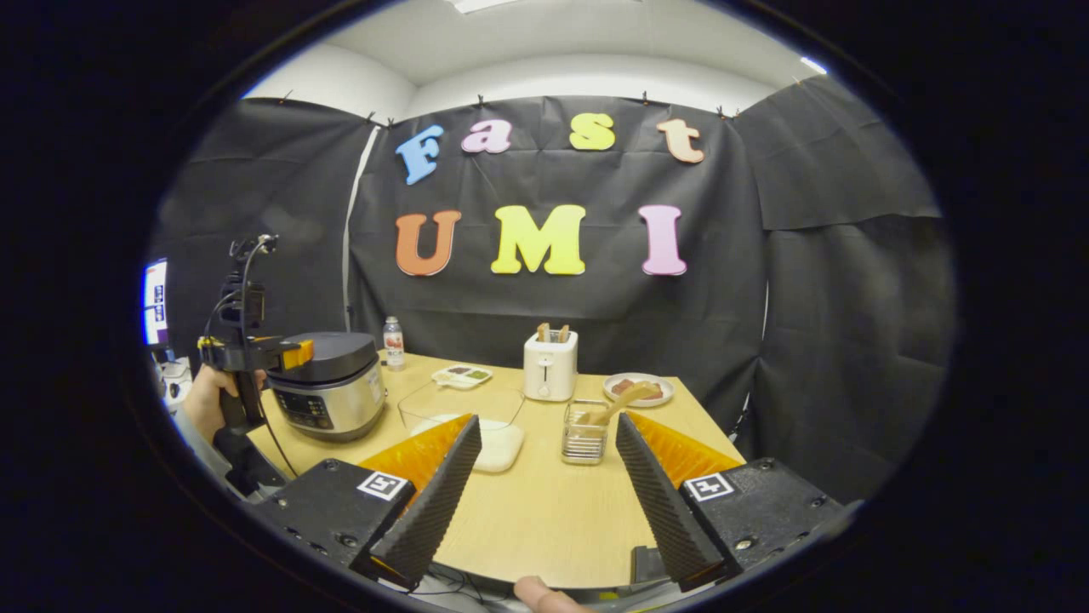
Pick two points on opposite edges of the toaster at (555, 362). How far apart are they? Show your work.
Real size ~ 12.9 cm
Edges: (523, 362), (576, 363)
Size in the image = sqrt((576 - 523)**2 + (363 - 362)**2) = 53 px
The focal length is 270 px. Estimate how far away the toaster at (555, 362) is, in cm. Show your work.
Depth = focal length * real size / size in the image = 270 * 12.9 / 53 = 65.7 cm
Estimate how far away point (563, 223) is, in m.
0.95
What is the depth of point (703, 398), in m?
0.91
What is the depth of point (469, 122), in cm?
93.3
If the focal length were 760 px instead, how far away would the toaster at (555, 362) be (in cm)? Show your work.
Depth = focal length * real size / size in the image = 760 * 12.9 / 53 = 185.0 cm
